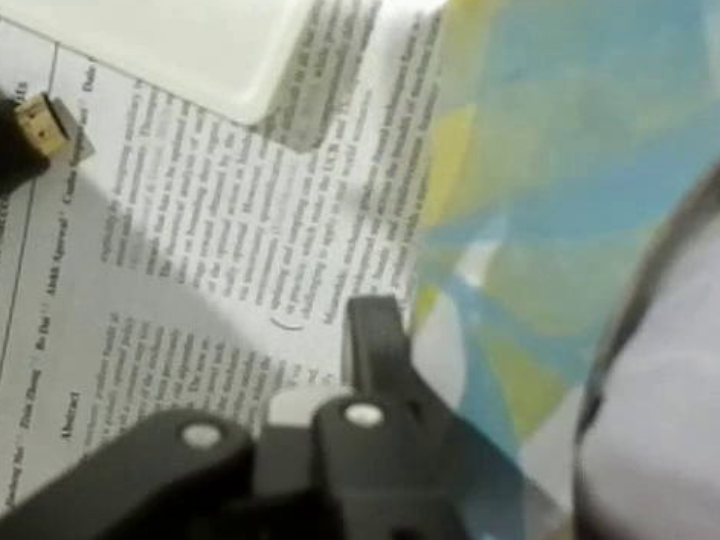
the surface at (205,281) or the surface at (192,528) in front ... surface at (192,528)
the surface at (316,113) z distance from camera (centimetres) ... 27.7
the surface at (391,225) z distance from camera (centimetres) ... 28.6
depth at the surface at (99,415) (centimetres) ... 30.8
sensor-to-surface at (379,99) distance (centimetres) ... 27.5
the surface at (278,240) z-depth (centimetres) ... 28.8
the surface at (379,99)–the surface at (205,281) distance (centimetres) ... 6.6
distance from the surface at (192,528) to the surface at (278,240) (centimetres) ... 17.8
